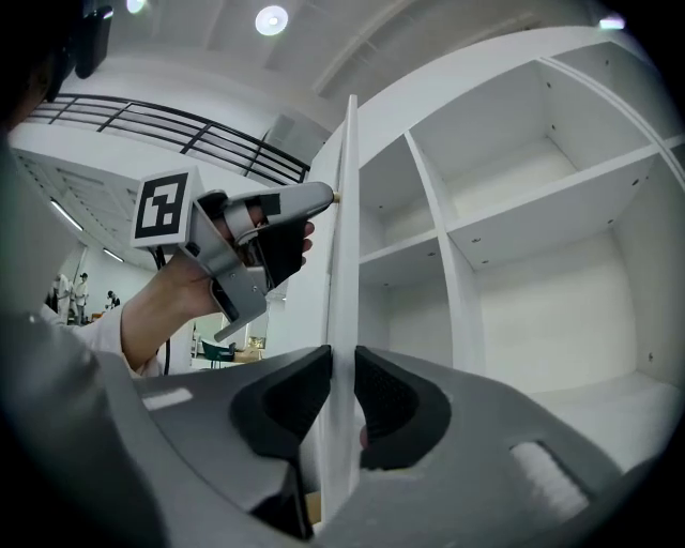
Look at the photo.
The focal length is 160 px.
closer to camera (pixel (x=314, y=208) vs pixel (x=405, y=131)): Pixel (x=314, y=208).
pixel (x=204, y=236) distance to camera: 10 centimeters.
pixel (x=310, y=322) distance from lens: 93 centimeters.
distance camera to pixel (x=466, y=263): 26 centimeters.
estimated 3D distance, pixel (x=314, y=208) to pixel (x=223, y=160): 249 centimeters.
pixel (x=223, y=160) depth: 157 centimeters.
